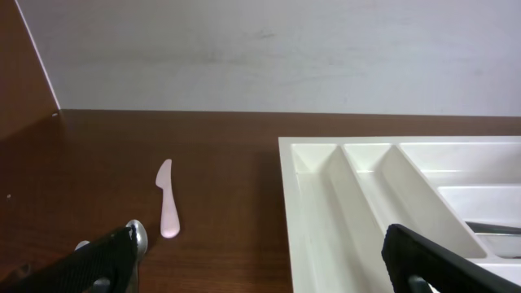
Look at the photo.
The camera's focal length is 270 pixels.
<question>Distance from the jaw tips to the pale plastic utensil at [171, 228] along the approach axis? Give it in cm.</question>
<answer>16</answer>
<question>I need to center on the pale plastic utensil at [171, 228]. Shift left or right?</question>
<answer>left</answer>
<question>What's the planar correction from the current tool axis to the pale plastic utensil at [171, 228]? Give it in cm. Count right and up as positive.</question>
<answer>(-10, -15)</answer>
